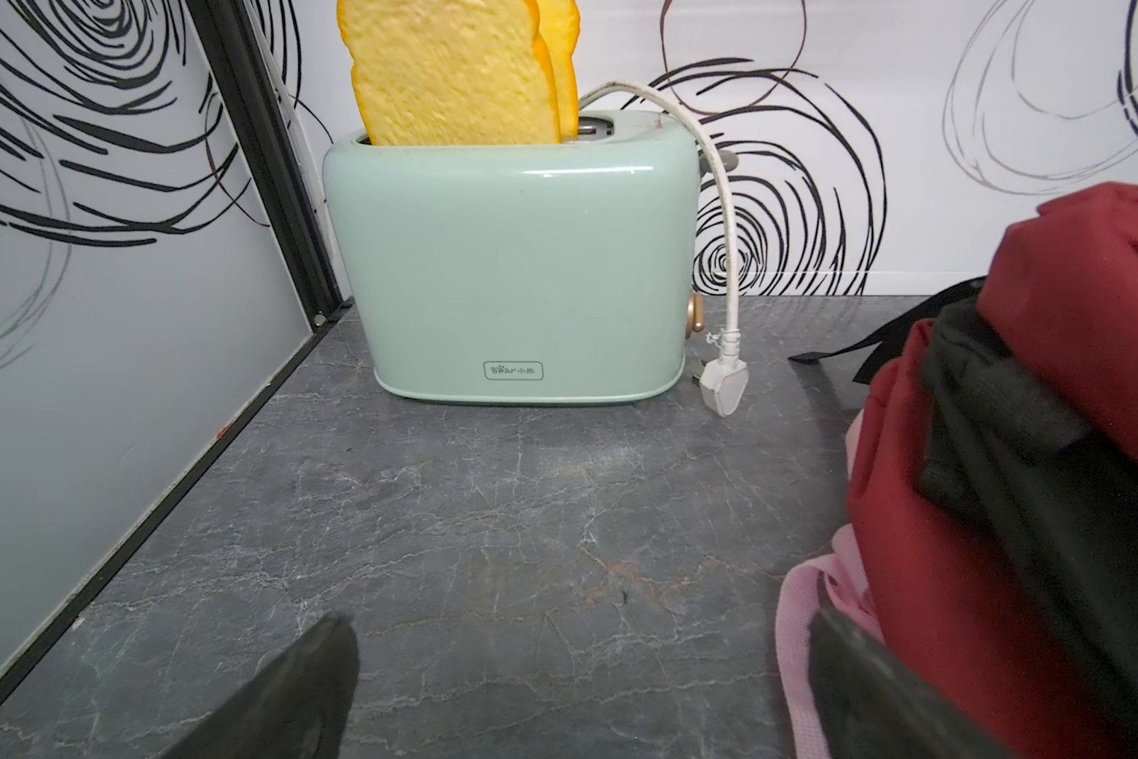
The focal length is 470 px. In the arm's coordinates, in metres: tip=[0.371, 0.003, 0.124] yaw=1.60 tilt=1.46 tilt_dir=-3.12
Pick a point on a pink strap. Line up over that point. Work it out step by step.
Pink strap: pixel (840, 565)
Where the gripper would land: below the image
Gap right in the image ≈ 0.118 m
Gap up in the image ≈ 0.080 m
Image right, in the arm's axes = (cos(yaw), sin(yaw)) = (cos(1.60), sin(1.60)) = (-0.029, 1.000)
Image up, in the arm's axes = (-sin(yaw), cos(yaw)) = (-1.000, -0.029)
Move = gap right * image right + gap up * image up = 0.118 * (-0.029, 1.000) + 0.080 * (-1.000, -0.029) = (-0.083, 0.116) m
New position = tip + move = (0.371, 0.003) + (-0.083, 0.116) = (0.288, 0.119) m
Length of the move = sqrt((-0.083)^2 + 0.116^2) = 0.143 m
Lined up before moving (within 0.02 m)? 0.143 >= 0.02, so no
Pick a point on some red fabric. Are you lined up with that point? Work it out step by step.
Red fabric: pixel (1124, 288)
Where the gripper would land: below the image
Gap right in the image ≈ 0.143 m
Gap up in the image ≈ 0.061 m
Image right, in the arm's axes = (cos(yaw), sin(yaw)) = (cos(1.60), sin(1.60)) = (-0.029, 1.000)
Image up, in the arm's axes = (-sin(yaw), cos(yaw)) = (-1.000, -0.029)
Move = gap right * image right + gap up * image up = 0.143 * (-0.029, 1.000) + 0.061 * (-1.000, -0.029) = (-0.065, 0.141) m
New position = tip + move = (0.371, 0.003) + (-0.065, 0.141) = (0.306, 0.144) m
Length of the move = sqrt((-0.065)^2 + 0.141^2) = 0.155 m
Lined up (within 0.02 m)? 0.155 >= 0.02, so no
